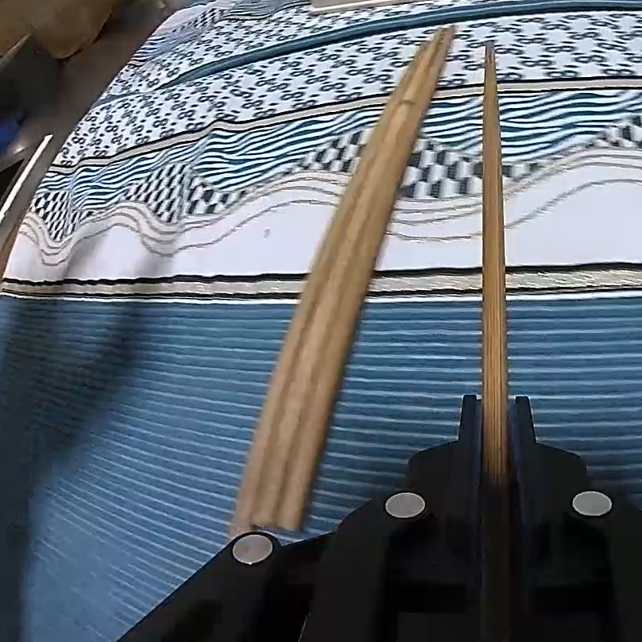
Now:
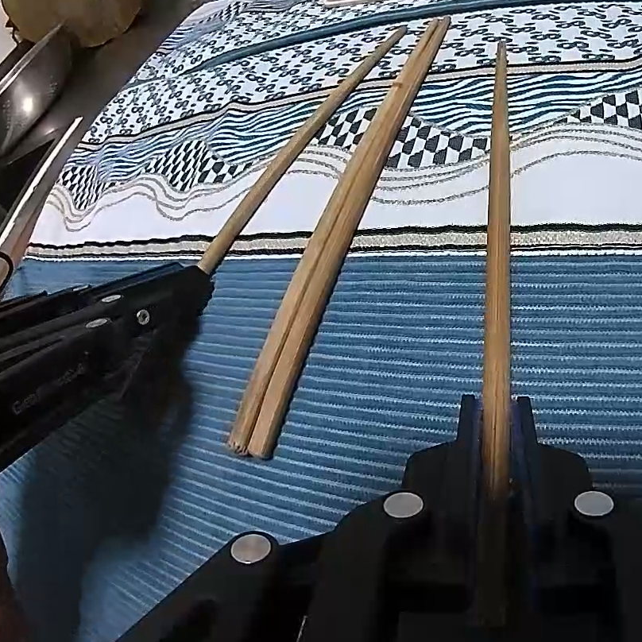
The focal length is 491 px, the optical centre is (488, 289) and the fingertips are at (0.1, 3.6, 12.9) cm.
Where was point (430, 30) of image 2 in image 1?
[434, 40]
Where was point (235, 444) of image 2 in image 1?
[258, 518]
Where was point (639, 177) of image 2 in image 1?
out of view
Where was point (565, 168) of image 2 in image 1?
[602, 198]
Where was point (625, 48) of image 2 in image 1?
out of view
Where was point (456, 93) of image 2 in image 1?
[470, 112]
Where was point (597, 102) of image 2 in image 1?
[624, 124]
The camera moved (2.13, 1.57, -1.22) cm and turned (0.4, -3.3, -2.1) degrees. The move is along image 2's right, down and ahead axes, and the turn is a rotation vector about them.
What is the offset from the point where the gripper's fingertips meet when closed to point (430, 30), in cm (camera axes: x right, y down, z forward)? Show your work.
Match in image 1: (434, 40)
Lens distortion: noticeable, but triangulation still works here
Without the rotation = (434, 40) rotated by (-0.4, 3.3, 2.1) degrees = (472, 44)
Parallax in x = 472 - 430 = 42 px
Pixels from centre = 472 - 488 = -16 px
Depth = (focal length * move right - pixels from centre * move ahead) / parallax = (491 * 2.13 - (-16) * (-1.22)) / 42 = (1045.83 - 19.52) / 42 = 1026.31 / 42 = 24.4 cm
Right of the camera: about -3.2 cm
Down from the camera: about -14.3 cm
From the fingertips = (right, down, depth) - fingertips = (-3.2, -14.3, 24.4) - (0.1, 3.6, 12.9) = (-3.3, -17.9, 11.5) cm
Between the fingers? no
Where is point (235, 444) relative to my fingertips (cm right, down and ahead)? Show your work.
Match in image 1: (258, 518)
Lens distortion: too large to triangulate
Depth by eye: about 13.7 cm
Right of the camera: about -8.1 cm
Down from the camera: about 5.0 cm
From the fingertips = (right, down, depth) - fingertips = (-8.1, 5.0, 13.7) - (0.1, 3.6, 12.9) = (-8.2, 1.4, 0.8) cm
Between the fingers? no
